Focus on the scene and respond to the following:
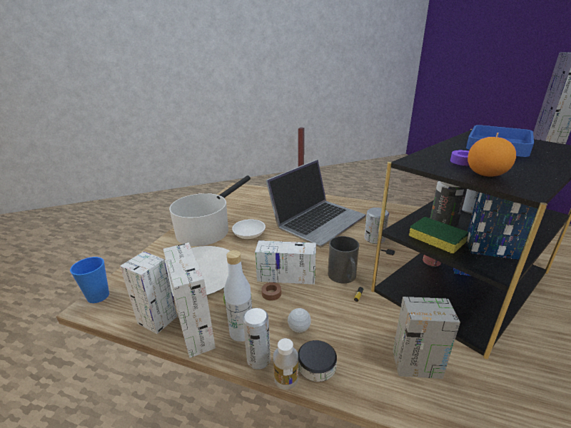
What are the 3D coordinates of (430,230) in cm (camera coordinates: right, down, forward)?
(34.8, 4.0, 80.0)

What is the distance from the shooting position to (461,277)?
97.9 centimetres

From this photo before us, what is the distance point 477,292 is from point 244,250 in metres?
0.71

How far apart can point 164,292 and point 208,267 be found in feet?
0.81

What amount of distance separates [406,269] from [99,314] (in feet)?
2.88

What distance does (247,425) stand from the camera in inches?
58.23

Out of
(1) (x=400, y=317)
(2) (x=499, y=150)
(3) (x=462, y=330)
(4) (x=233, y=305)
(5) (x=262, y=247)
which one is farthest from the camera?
(5) (x=262, y=247)

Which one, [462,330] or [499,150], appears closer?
[499,150]

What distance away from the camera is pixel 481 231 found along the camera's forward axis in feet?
2.41

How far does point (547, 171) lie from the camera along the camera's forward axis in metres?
0.70

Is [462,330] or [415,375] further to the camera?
[462,330]

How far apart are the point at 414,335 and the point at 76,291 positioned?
93.91 inches

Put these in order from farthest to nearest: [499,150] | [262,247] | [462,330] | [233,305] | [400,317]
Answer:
1. [262,247]
2. [462,330]
3. [233,305]
4. [400,317]
5. [499,150]

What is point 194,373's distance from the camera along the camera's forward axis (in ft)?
5.63

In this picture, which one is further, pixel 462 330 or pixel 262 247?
pixel 262 247

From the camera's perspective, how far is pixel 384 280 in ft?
3.19

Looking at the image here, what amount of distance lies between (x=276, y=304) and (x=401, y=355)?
1.136 ft

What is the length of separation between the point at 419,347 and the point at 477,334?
0.736 feet

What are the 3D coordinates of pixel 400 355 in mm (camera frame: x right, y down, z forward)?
(241, 298, 701)

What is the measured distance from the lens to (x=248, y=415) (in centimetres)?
151.8

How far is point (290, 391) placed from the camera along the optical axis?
26.85 inches

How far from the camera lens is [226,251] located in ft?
3.67

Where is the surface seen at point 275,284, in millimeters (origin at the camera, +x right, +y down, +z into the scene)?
(-30, 201, 954)
